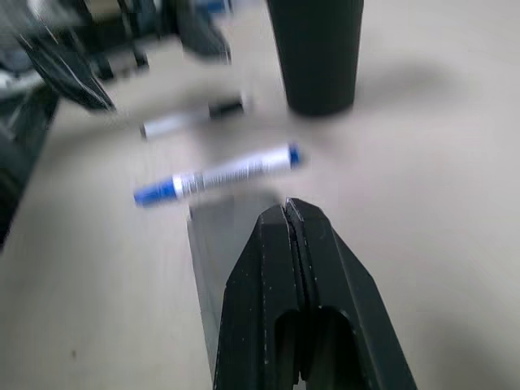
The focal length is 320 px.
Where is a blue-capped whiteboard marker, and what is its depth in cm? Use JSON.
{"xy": [282, 158], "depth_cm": 22.5}
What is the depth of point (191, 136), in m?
0.283
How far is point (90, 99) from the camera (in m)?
0.181
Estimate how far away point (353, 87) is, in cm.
25.6
